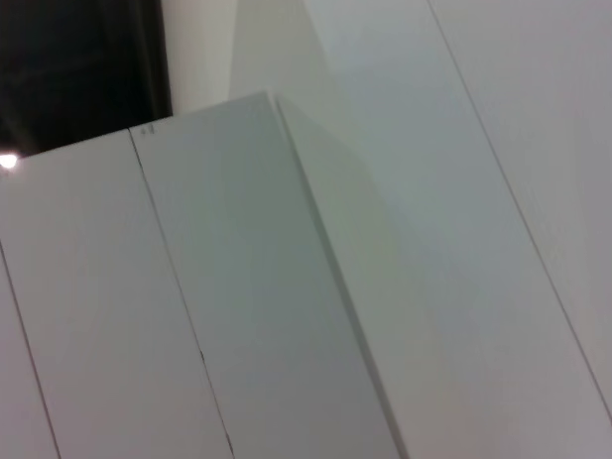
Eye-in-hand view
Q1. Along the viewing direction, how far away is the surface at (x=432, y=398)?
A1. Depth: 41.5 inches.

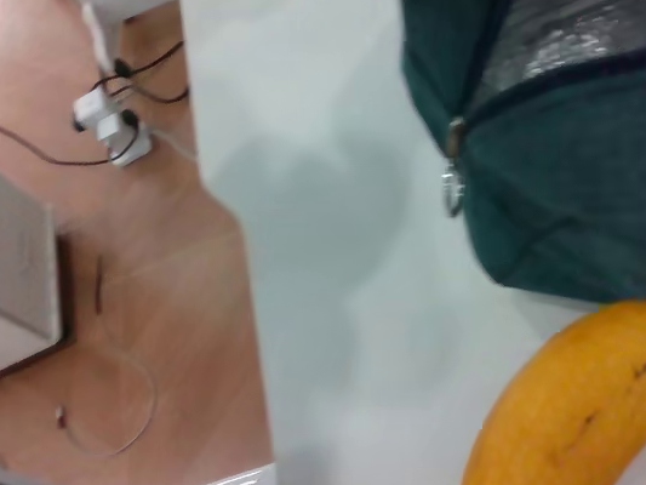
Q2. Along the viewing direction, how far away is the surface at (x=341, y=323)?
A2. Depth: 15.5 inches.

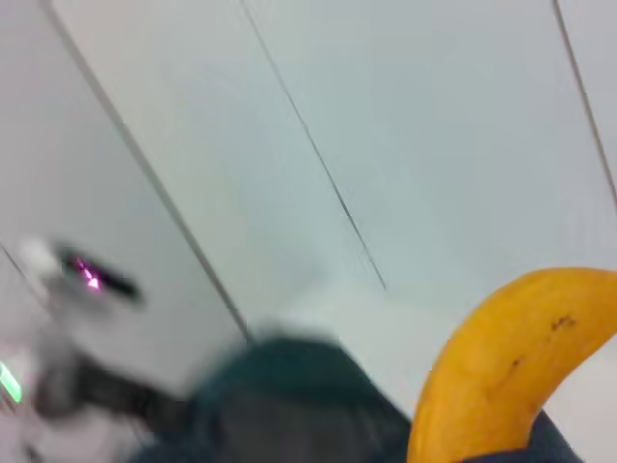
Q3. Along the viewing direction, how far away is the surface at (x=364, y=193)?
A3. Depth: 26.6 inches.

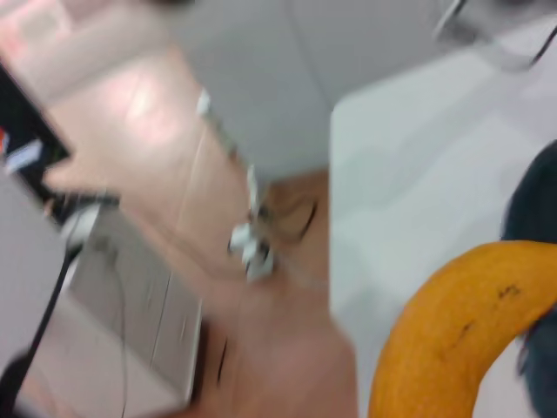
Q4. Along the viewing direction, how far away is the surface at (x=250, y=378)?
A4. Depth: 59.1 inches.

